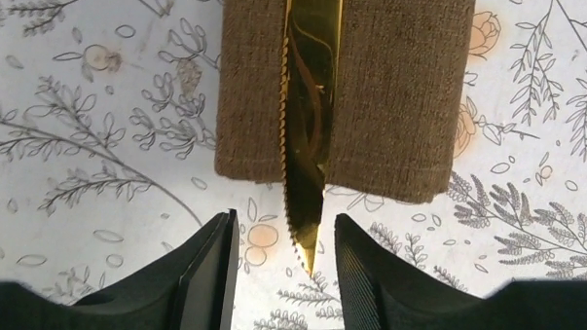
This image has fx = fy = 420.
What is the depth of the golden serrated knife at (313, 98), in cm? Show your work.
Actual size ≈ 1.7 cm
Edge pixels: (281, 95), (333, 100)
Size in the image = sqrt((333 - 281)^2 + (100 - 95)^2) = 52 px
Depth = focal length * actual size / size in the image = 420 * 1.7 / 52 = 13.7 cm
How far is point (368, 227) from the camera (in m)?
0.184
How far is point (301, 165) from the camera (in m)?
0.139
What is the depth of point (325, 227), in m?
0.181
